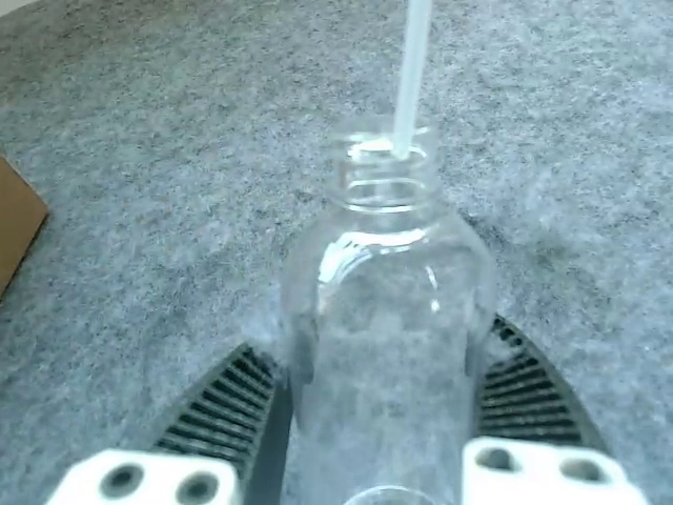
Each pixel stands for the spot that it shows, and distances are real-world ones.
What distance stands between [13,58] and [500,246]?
326 millimetres

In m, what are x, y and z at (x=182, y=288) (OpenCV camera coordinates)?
(-0.064, 0.015, 0.198)

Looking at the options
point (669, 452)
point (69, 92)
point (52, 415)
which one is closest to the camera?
point (669, 452)

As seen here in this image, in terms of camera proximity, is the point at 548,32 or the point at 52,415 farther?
the point at 548,32

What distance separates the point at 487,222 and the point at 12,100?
0.926 ft

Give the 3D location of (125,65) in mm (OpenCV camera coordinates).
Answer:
(-128, -114, 289)

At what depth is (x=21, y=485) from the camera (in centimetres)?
16.2

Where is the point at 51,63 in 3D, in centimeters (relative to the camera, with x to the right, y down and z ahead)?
(-18.0, -11.9, 30.0)

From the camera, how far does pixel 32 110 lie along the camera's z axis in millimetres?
276

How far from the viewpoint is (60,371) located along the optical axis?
0.602ft

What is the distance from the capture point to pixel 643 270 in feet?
0.58

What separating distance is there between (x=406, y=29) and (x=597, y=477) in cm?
25.8

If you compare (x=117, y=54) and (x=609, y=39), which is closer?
(x=609, y=39)

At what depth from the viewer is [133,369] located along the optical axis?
0.592ft

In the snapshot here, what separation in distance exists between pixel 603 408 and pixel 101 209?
222 millimetres

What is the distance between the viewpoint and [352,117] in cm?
24.2

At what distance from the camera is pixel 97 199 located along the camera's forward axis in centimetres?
23.1

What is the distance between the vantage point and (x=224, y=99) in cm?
26.1

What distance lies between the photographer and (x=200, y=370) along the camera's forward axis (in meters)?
0.18

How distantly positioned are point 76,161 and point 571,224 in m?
0.24

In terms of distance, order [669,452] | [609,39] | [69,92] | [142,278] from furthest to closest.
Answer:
[69,92]
[609,39]
[142,278]
[669,452]
